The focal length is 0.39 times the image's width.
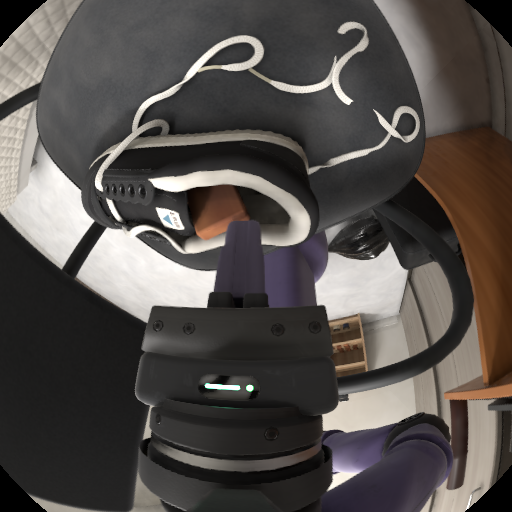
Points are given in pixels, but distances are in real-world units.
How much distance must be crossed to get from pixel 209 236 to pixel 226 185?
4.0 cm

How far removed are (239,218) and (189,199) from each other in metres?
0.044

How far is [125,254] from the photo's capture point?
1081mm

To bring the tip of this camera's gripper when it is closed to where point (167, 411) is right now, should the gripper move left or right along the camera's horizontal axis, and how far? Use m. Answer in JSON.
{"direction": "left", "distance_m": 0.018}

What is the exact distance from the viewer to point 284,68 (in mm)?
112

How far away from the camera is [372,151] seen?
6.24 inches

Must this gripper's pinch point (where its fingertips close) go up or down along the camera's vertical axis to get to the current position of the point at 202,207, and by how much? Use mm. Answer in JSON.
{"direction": "up", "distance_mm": 19}

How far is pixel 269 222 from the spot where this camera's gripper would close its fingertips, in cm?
4.0

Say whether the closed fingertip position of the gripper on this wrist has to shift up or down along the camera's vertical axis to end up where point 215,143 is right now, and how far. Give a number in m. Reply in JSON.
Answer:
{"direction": "up", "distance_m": 0.073}

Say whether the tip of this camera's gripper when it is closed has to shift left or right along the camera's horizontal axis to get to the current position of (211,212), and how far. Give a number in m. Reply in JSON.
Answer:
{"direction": "left", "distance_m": 0.024}

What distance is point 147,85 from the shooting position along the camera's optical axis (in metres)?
0.121

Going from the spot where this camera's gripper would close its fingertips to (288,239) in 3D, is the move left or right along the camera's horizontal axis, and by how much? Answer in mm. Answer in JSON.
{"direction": "right", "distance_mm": 29}

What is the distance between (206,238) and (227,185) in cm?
4.3

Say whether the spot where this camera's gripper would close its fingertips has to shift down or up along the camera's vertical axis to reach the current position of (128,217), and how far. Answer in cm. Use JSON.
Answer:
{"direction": "up", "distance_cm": 2.1}

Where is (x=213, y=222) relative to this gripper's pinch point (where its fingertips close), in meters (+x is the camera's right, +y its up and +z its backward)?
(-0.022, 0.007, -0.006)

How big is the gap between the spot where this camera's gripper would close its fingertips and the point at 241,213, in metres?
0.013

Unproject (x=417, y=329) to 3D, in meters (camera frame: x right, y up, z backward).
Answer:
(1.079, -0.491, -0.958)

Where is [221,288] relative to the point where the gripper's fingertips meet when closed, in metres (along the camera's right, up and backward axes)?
(-0.008, -0.032, 0.041)

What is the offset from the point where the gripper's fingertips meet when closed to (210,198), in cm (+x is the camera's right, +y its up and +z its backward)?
(-2.6, 2.6, -1.1)

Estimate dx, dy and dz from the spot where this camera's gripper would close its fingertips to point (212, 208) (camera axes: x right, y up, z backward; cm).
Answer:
(-2.4, 1.7, -0.9)
